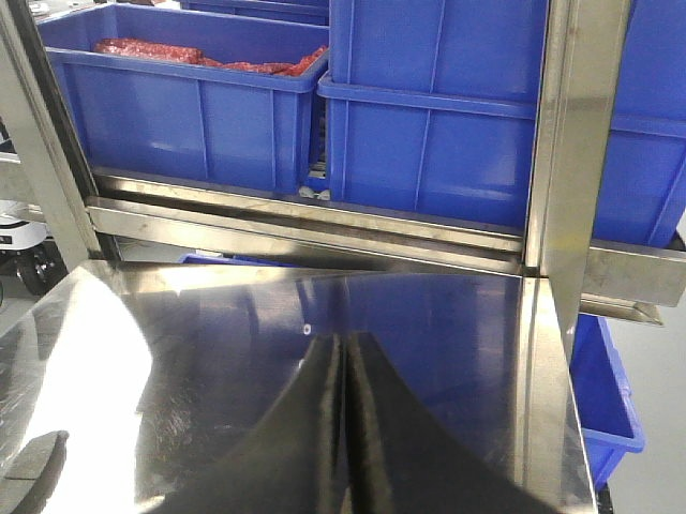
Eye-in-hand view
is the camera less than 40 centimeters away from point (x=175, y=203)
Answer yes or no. No
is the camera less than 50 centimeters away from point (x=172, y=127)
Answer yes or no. No
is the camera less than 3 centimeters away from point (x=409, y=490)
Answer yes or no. No
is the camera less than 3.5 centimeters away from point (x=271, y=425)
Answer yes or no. No
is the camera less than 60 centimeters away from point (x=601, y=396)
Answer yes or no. No
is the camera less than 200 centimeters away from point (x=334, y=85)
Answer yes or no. Yes
